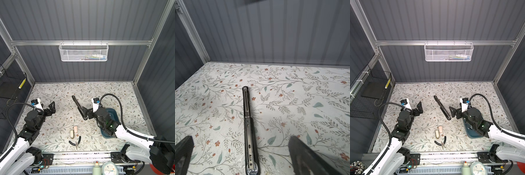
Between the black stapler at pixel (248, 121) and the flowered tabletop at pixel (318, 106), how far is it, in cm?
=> 23.4 cm.
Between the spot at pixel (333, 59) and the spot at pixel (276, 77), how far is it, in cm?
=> 25.8 cm.
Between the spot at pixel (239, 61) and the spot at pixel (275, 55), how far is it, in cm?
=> 25.6 cm.
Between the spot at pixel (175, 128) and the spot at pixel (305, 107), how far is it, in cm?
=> 50.0 cm.
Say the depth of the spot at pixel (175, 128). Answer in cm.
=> 33.8 cm.
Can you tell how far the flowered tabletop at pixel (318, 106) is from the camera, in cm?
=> 36.7 cm.
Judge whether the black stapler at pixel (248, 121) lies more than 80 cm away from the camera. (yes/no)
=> No.
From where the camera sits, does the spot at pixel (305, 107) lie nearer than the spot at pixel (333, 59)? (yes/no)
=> Yes.
